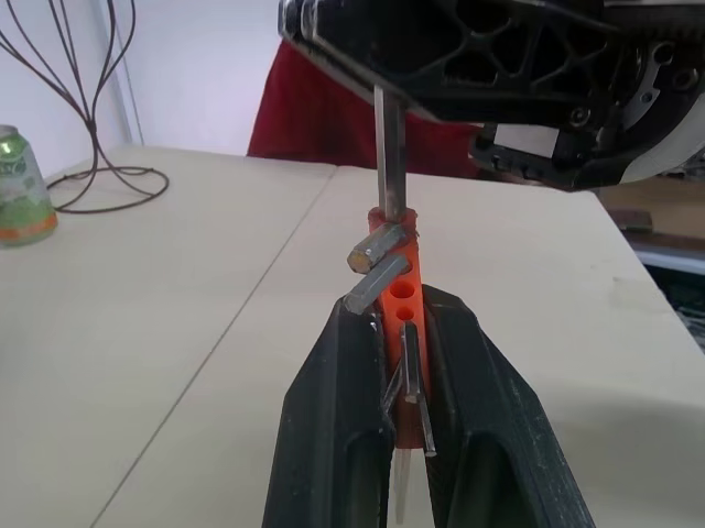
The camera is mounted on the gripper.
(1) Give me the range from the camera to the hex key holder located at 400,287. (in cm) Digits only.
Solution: 8.5
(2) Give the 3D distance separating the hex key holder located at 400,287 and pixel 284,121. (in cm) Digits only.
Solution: 81.1
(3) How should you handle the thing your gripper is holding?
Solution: Grip it firmly and keep it steady
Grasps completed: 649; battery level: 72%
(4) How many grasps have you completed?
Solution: I have completed 649 grasps.
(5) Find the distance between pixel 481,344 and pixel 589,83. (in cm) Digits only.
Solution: 6.2
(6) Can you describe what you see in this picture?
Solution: A black gripper holds an orange holder with metal hex keys above a pale table, with a can and a brown wire object on the left and a red cloth-like shape behind.
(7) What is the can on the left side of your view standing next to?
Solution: A brown wire stand
